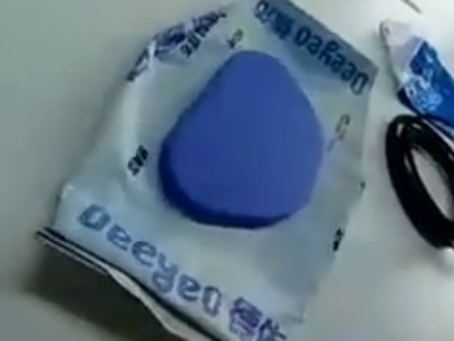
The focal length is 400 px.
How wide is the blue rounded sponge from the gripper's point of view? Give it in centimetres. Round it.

7 cm

